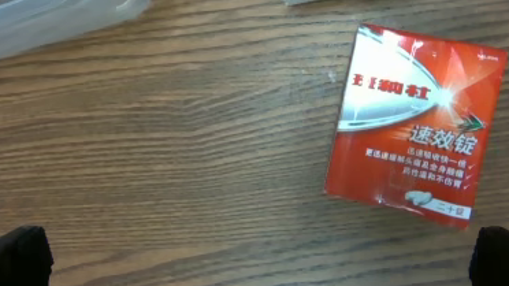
Query: A crop window starts centred on the image; to bring it closer to the red box @ <411, 123>, should it slide left or right?
A) left B) right
Result: B
Query: Suppose two grippers wait at opposite side edges of the image. Which one, right or left, has the shorter reach to the red box @ <411, 123>?
A) right B) left
Result: A
